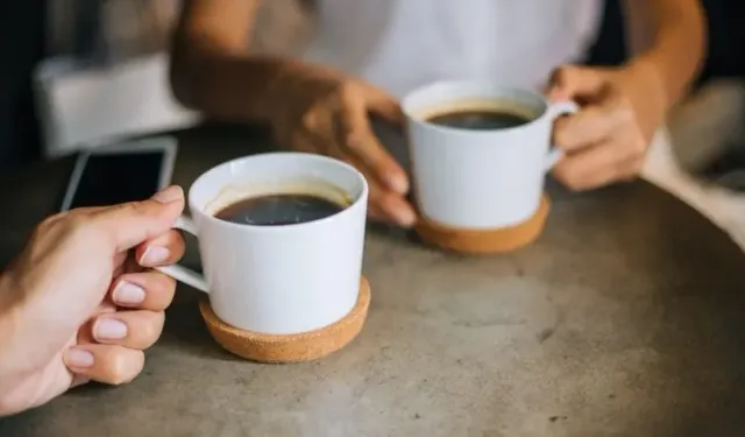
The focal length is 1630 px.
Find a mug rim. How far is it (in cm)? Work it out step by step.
Location: (290, 226)
Edge pixels: (190, 201), (367, 187)
Span in the image = √((367 - 190)² + (201 - 187)²) = 178 px
Physical span ≈ 9.0 cm
Distance from the camera = focal length · physical span / span in the image = 1630 · 9.0 / 178 = 82.4 cm
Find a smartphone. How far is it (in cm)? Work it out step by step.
Location: (120, 173)
Edge pixels: (65, 192), (176, 152)
Span in the image = √((176 - 65)² + (192 - 152)²) = 118 px
Physical span ≈ 7.4 cm
Distance from the camera = focal length · physical span / span in the image = 1630 · 7.4 / 118 = 102.2 cm
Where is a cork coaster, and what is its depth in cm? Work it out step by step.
Location: (289, 342)
Edge pixels: (218, 343), (361, 328)
Span in the image = √((361 - 218)² + (343 - 328)²) = 144 px
Physical span ≈ 7.4 cm
Distance from the camera = focal length · physical span / span in the image = 1630 · 7.4 / 144 = 83.8 cm
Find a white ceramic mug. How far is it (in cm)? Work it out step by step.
Location: (277, 253)
Edge pixels: (168, 274), (363, 218)
Span in the image = √((363 - 168)² + (274 - 218)²) = 203 px
Physical span ≈ 10.2 cm
Distance from the camera = focal length · physical span / span in the image = 1630 · 10.2 / 203 = 81.9 cm
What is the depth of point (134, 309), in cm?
83.5
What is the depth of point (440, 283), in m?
0.909
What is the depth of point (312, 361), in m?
0.841
